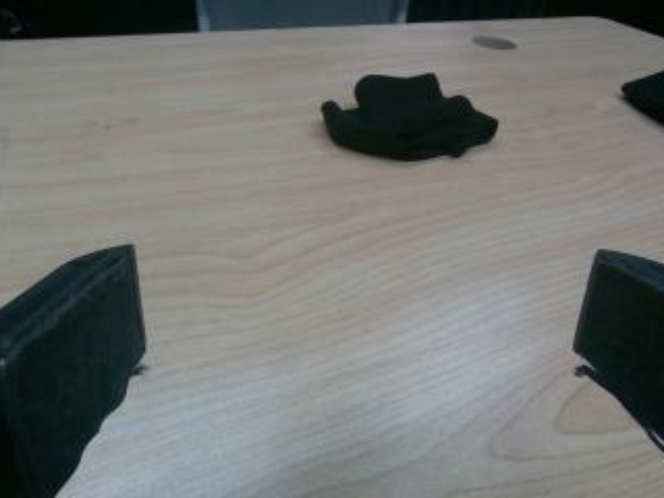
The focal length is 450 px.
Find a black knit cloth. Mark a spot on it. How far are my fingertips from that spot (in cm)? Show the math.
Where the fingertips would meet: pixel (355, 279), depth ~ 11.4 cm
Black knit cloth: pixel (409, 125), depth ~ 29.0 cm
Forward = object depth - fingertip depth = 29.0 - 11.4 = 17.6 cm
Right of the fingertips ~ 5.0 cm
Down from the fingertips ~ -8.7 cm
Distance = sqrt(forward**2 + right**2 + down**2) = sqrt(17.6**2 + 5.0**2 + (-8.7)**2) = 20.3 cm
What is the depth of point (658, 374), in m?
0.072
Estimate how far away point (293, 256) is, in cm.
21.6
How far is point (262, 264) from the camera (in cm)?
21.1
